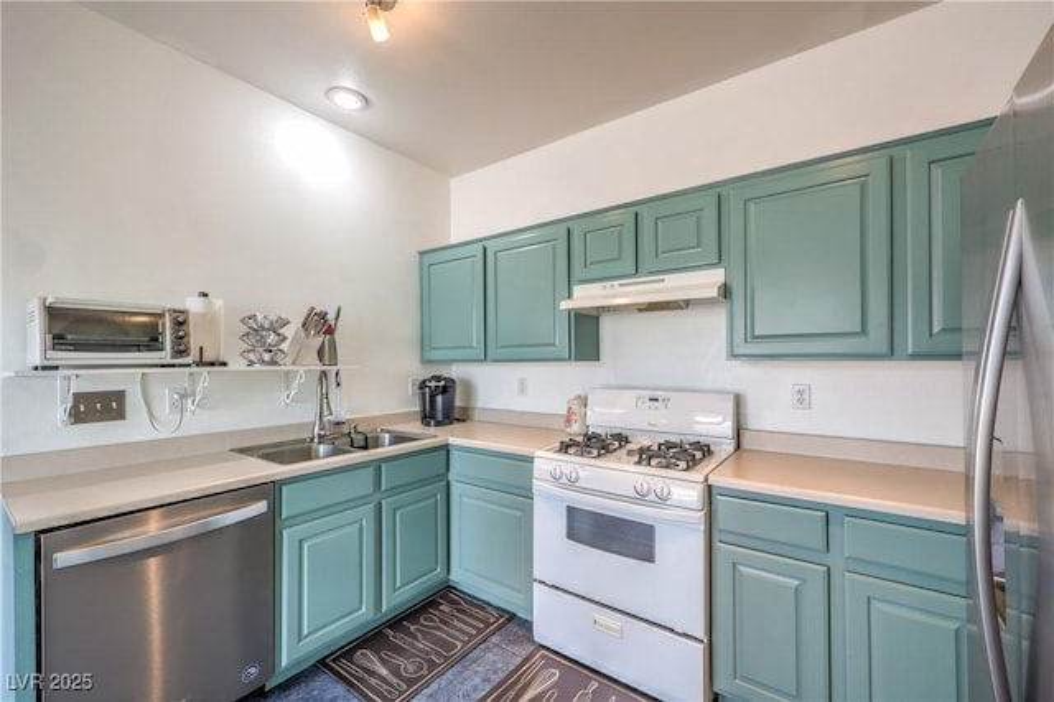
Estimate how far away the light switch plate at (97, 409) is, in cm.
171.3
